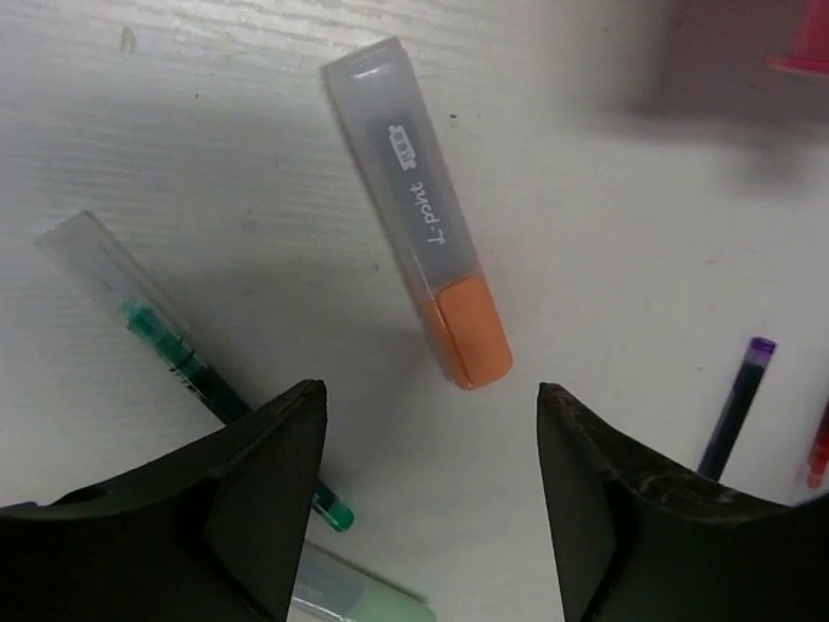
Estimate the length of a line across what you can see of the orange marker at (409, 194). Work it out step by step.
Actual size: about 11.4 cm
Endpoints: (358, 50), (478, 388)
Apparent size = sqrt((478 - 358)^2 + (388 - 50)^2) = 359 px
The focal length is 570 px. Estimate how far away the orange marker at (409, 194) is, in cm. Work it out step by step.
Distance = focal length * actual size / apparent size = 570 * 11.4 / 359 = 18.1 cm
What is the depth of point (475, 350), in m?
0.195
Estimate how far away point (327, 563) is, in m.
0.223
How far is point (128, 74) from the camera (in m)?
0.144
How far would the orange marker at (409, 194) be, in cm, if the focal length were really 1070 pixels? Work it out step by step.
Distance = focal length * actual size / apparent size = 1070 * 11.4 / 359 = 34.0 cm
